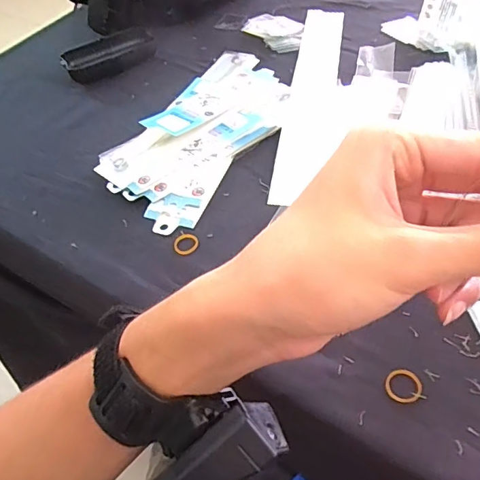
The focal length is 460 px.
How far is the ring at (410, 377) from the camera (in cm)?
28.1
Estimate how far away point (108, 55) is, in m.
0.539
